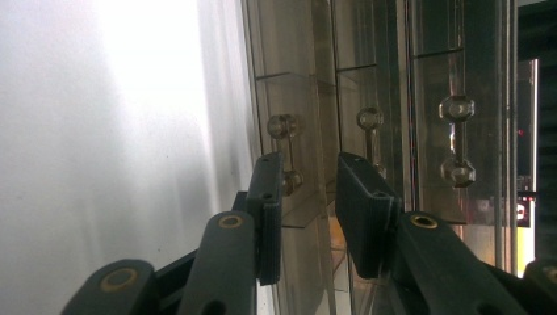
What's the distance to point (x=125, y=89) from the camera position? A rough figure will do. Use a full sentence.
Looking through the camera, point (x=125, y=89) is about 8 centimetres away.
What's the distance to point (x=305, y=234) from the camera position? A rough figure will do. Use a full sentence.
Looking through the camera, point (x=305, y=234) is about 13 centimetres away.
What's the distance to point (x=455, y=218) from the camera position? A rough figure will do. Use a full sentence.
Looking through the camera, point (x=455, y=218) is about 10 centimetres away.
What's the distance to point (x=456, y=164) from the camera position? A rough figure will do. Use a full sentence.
Looking through the camera, point (x=456, y=164) is about 11 centimetres away.
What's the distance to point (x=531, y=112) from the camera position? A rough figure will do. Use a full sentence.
Looking through the camera, point (x=531, y=112) is about 102 centimetres away.
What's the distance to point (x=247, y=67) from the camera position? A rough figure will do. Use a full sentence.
Looking through the camera, point (x=247, y=67) is about 13 centimetres away.
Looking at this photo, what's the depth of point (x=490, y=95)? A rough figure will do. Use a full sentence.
The range from the camera to point (x=490, y=95) is 11 centimetres.
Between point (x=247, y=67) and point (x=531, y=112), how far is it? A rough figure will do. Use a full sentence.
As the crow flies, point (x=531, y=112) to point (x=247, y=67) is 129 centimetres.
